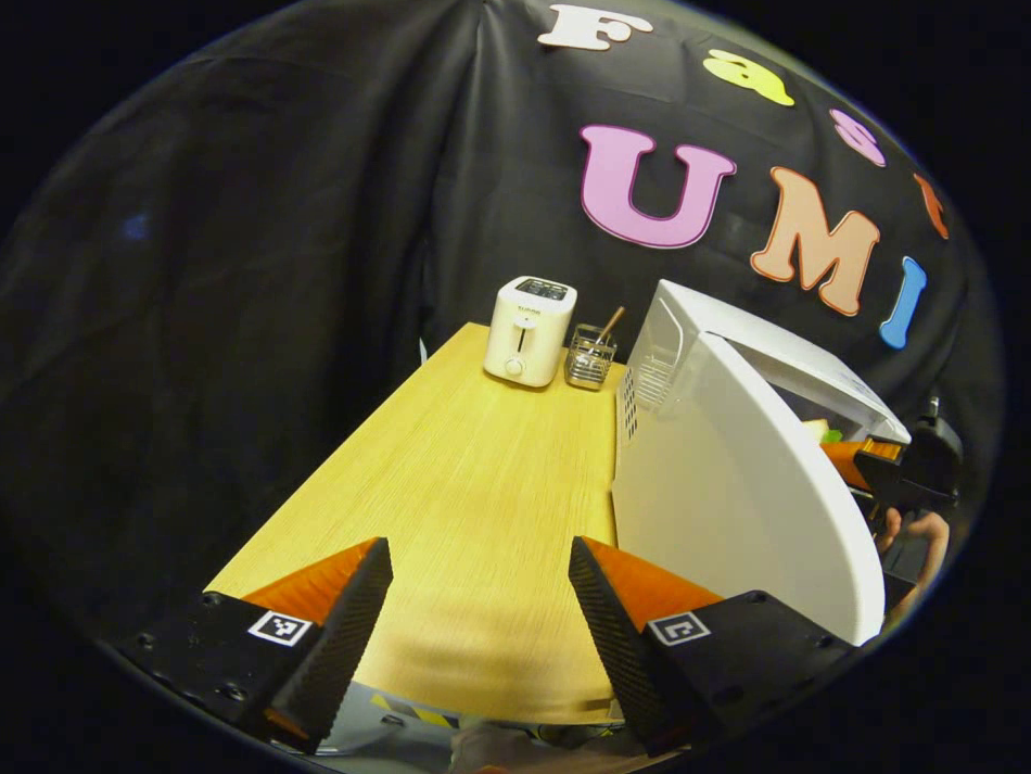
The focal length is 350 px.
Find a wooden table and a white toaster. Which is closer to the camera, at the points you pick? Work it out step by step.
Wooden table: at (461, 485), depth ~ 37.2 cm
White toaster: at (530, 330), depth ~ 52.4 cm
Depths: 37.2 < 52.4
Answer: wooden table
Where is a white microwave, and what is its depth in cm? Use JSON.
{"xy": [765, 366], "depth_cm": 25.6}
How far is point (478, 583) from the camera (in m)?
0.270
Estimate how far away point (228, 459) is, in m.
0.367
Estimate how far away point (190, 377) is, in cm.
28.6
